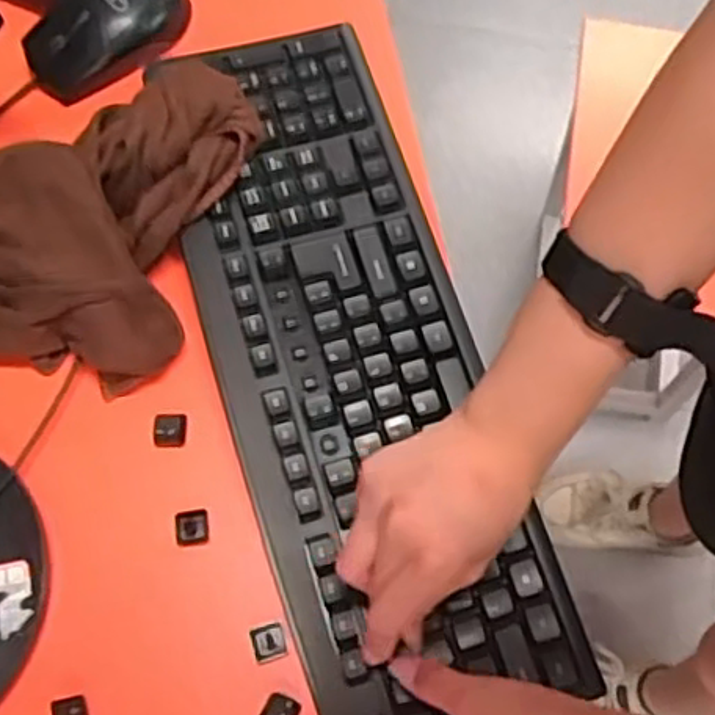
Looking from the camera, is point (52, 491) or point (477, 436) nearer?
point (477, 436)

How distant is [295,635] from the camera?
47.9cm

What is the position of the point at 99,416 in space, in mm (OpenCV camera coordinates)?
(-147, 34, 540)

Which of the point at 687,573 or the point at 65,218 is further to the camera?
the point at 687,573

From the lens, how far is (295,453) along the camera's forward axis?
49.8 cm

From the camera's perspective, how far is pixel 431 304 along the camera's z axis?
535 millimetres

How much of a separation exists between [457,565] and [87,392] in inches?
10.08

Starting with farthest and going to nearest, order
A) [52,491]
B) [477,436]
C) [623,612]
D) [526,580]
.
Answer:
1. [623,612]
2. [52,491]
3. [526,580]
4. [477,436]

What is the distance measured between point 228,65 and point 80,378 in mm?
225

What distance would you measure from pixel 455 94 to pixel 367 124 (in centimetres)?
109.3

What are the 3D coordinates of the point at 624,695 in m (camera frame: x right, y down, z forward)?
(0.326, 0.413, 1.100)

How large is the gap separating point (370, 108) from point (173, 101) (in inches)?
4.84

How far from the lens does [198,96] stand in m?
0.56

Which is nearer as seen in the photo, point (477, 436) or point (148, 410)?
point (477, 436)

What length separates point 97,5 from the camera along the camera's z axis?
61.3 cm

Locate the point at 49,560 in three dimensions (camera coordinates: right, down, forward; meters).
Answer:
(-0.164, 0.109, 0.506)

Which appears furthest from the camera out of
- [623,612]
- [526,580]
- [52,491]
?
[623,612]

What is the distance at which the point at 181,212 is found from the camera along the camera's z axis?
1.799 feet

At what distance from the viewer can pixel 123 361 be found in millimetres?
525

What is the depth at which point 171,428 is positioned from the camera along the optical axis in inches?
20.82

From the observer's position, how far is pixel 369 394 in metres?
0.51

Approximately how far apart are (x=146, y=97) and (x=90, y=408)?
0.18m

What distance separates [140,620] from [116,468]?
0.276 ft
